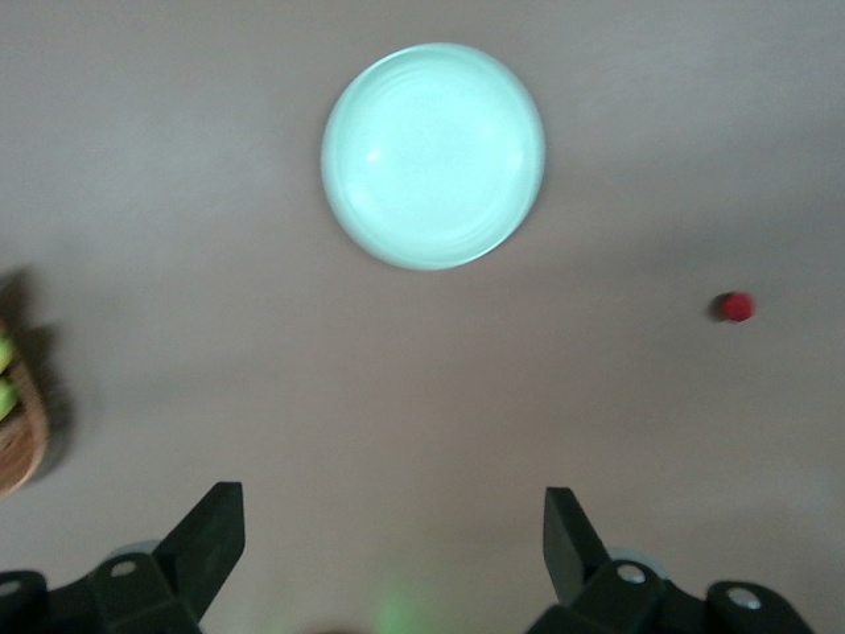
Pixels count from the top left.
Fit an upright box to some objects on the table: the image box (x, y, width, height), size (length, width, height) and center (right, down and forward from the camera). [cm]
- light turquoise plate: [322, 44, 222, 225], [20.1, 19.7, 2.4], [1.1, -14.8, 49.1] cm
- small red ball: [720, 292, 35, 30], [3.1, 2.8, 2.1], [33.4, -1.1, 54.1] cm

